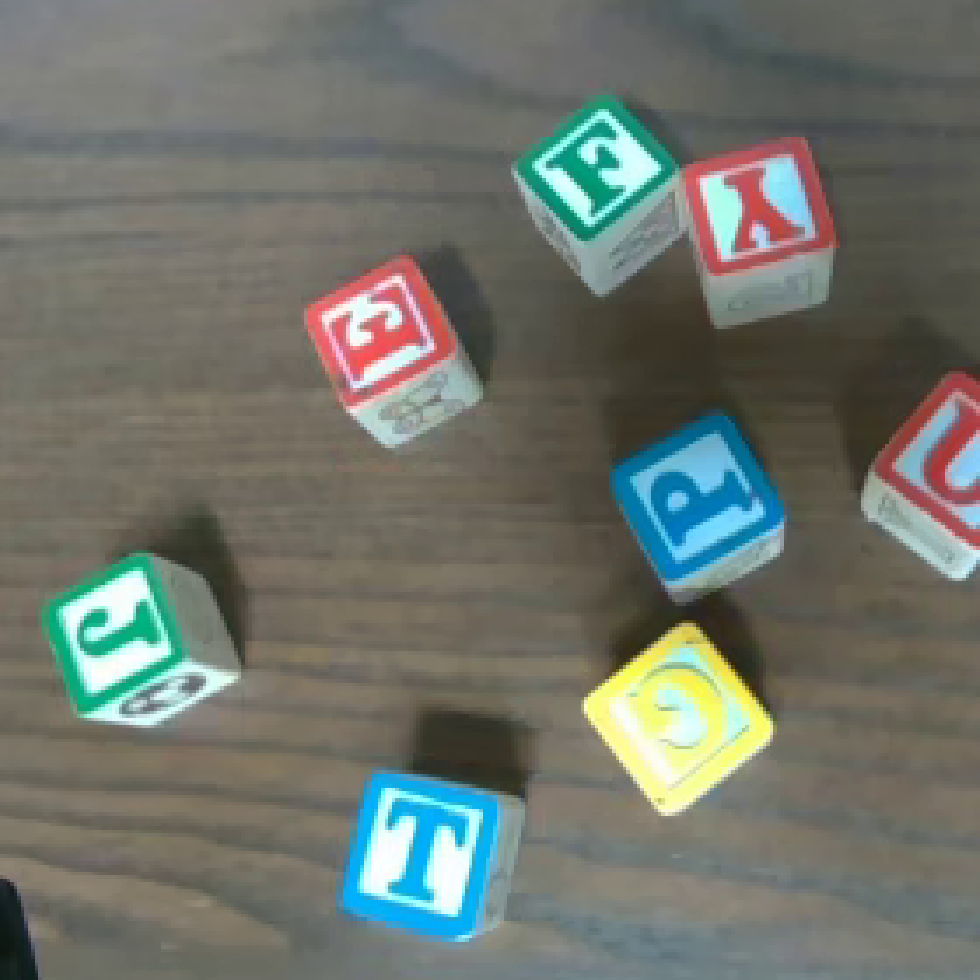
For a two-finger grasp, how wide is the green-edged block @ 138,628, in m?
0.038 m
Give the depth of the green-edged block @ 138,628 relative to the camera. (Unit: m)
0.262 m
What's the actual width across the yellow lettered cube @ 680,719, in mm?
30 mm
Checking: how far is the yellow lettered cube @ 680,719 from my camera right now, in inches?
9.3 in
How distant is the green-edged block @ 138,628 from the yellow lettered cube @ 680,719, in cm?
12.6 cm
